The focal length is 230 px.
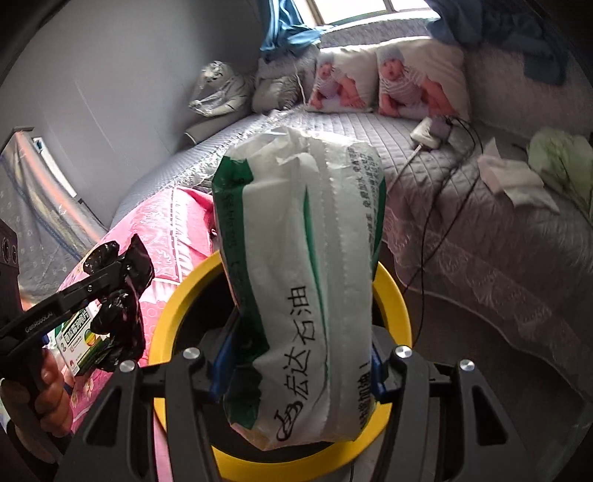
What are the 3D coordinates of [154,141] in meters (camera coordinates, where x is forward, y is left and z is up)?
(1.528, 1.243, 0.955)

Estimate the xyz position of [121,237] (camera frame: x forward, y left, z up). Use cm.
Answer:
(41.2, 40.7, 3.4)

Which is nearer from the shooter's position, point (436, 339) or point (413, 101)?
point (436, 339)

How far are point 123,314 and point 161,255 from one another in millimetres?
255

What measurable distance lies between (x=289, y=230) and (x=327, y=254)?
16mm

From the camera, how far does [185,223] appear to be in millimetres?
498

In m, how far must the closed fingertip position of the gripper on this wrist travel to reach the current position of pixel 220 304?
0.193

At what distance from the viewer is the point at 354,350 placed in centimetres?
7.8

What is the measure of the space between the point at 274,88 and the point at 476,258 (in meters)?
1.538

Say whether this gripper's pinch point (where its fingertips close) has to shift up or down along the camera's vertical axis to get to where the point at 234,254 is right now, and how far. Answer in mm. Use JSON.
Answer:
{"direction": "up", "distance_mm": 36}

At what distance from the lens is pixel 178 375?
6.2 centimetres

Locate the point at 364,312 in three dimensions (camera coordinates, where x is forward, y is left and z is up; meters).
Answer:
(0.080, -0.025, -0.023)

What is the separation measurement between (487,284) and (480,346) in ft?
0.565

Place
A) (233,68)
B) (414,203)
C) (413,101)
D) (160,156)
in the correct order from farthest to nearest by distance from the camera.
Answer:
(160,156) → (233,68) → (413,101) → (414,203)

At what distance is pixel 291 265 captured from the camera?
8.3 cm

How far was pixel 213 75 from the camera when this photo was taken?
1289mm

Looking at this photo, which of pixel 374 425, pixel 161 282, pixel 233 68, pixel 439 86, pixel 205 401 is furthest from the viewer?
pixel 233 68

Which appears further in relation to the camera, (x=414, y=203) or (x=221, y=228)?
(x=414, y=203)

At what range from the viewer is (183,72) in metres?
1.327

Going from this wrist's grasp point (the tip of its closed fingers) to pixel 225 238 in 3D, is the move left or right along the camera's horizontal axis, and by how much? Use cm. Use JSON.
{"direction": "left", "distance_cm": 3.1}

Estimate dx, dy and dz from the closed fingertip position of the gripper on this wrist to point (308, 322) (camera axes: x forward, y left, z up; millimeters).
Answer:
(-48, -3, 10)

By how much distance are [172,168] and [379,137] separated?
4.198ft

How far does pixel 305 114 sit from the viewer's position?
3.380ft

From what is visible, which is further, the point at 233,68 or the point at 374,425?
the point at 233,68

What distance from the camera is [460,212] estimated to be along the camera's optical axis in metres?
0.369

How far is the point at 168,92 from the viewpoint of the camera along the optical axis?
1.359 metres

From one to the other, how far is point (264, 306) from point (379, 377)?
52 millimetres
